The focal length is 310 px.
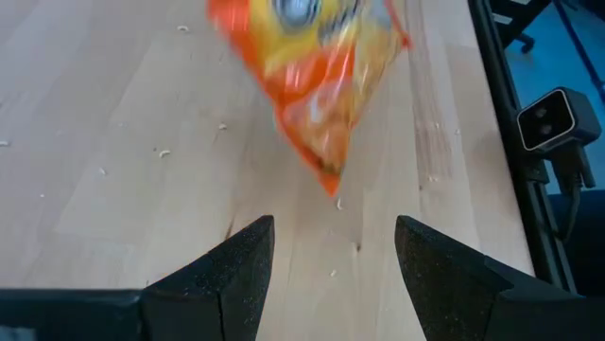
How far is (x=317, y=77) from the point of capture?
0.145m

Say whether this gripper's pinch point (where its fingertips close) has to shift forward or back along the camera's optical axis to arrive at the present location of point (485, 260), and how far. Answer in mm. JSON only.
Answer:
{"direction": "back", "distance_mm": 38}

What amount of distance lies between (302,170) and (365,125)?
7.4cm

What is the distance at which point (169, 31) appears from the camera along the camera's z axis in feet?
0.865

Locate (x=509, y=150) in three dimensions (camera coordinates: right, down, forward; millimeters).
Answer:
(195, -23, 289)

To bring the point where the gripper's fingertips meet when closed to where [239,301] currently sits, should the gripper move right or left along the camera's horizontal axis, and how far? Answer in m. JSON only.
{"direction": "left", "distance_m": 0.025}

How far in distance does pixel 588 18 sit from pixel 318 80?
3355 mm

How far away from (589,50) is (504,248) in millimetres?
2816

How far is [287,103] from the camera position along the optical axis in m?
0.145

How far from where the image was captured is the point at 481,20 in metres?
0.380

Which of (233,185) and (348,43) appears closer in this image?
(348,43)

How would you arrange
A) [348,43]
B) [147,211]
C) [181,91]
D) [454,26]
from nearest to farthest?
[348,43]
[147,211]
[181,91]
[454,26]

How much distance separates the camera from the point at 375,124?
26.8 centimetres

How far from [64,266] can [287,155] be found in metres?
0.152

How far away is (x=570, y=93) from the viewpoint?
0.250m

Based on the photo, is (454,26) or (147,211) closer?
(147,211)

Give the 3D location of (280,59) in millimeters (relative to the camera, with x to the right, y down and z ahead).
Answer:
(-11, -50, 135)

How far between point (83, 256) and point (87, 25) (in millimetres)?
191

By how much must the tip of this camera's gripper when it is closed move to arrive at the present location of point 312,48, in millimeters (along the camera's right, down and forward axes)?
(-7, -76, 31)

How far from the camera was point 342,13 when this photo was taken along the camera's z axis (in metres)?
0.145

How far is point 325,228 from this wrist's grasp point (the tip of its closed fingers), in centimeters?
10.7

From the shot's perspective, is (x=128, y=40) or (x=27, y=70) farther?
(x=128, y=40)

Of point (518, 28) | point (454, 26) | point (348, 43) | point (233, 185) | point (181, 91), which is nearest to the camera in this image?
point (348, 43)

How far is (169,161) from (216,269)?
6.51 inches

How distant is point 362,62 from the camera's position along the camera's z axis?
0.153 metres

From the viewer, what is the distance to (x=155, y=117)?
0.734 feet

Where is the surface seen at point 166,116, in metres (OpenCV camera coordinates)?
(-0.103, -0.042, 0.226)
